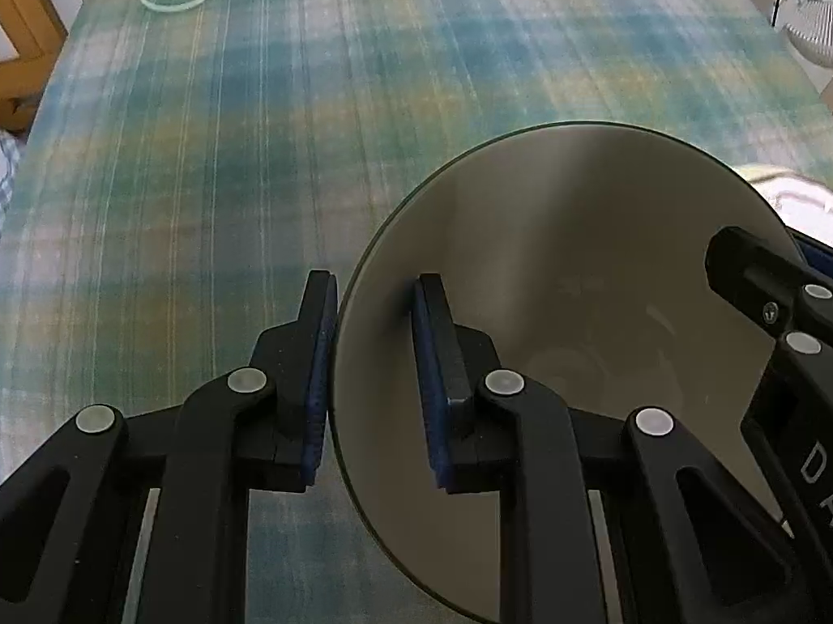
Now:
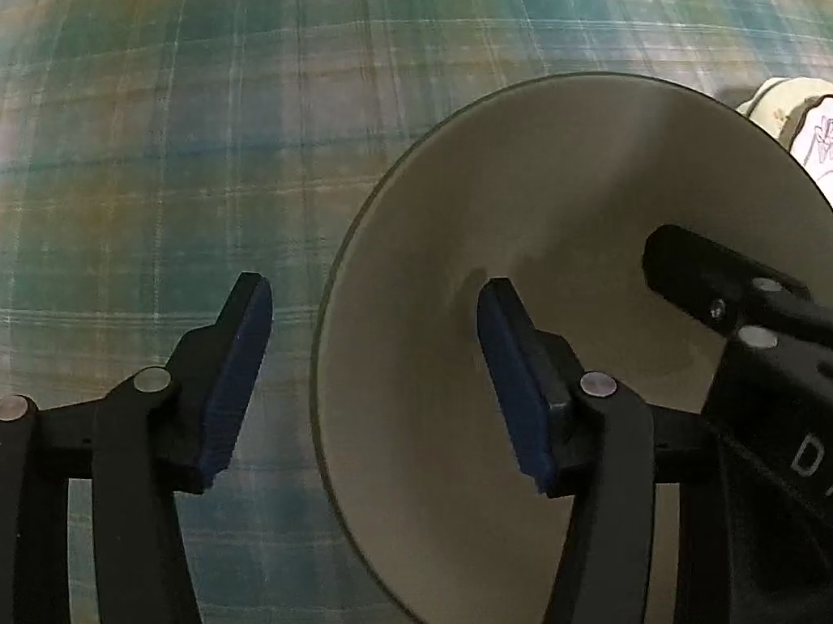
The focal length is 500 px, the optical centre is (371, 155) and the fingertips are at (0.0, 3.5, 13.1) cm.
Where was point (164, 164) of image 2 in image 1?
[214, 286]
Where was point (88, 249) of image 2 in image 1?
[157, 352]
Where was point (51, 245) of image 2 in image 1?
[124, 349]
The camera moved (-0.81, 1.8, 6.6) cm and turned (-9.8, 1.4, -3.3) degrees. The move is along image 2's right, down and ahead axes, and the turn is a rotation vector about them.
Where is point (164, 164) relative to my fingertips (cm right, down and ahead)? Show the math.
Same point in image 1: (214, 286)
Lens distortion: small
With the camera's turn undone = (214, 286) rotated by (9.8, -1.4, 3.3) degrees = (200, 189)
Shift in x = 200 − 164 = 36 px
Pixels from centre = 200 − 371 = -171 px
Depth = (focal length × move right − pixels from centre × move ahead) ÷ shift = (500 × (-0.81) − (-171) × 6.6) ÷ 36 = (-405 − (-1128.6)) ÷ 36 = 723.6 ÷ 36 = 20.1 cm
Right of the camera ≈ -8.8 cm
Down from the camera ≈ 0.4 cm
From the fingertips = (right, down, depth) − fingertips = (-8.8, 0.4, 20.1) − (0.0, 3.5, 13.1) = (-8.8, -3.1, 7.0) cm
Would the fingertips close on that exact spot? no
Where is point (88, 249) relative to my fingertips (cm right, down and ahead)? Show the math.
Same point in image 1: (157, 352)
Lens distortion: large, but it mostly cancels out here
With the camera's turn undone = (157, 352) rotated by (9.8, -1.4, 3.3) degrees = (145, 248)
Shift in x = 145 − 88 = 57 px
Pixels from centre = 145 − 371 = -226 px
Depth = (focal length × move right − pixels from centre × move ahead) ÷ shift = (500 × (-0.81) − (-226) × 6.6) ÷ 57 = (-405 − (-1491.6)) ÷ 57 = 1086.6 ÷ 57 = 19.1 cm
Right of the camera ≈ -12.4 cm
Down from the camera ≈ 4.1 cm
From the fingertips = (right, down, depth) − fingertips = (-12.4, 4.1, 19.1) − (0.0, 3.5, 13.1) = (-12.4, 0.6, 6.0) cm
Would the fingertips close on that exact spot? no
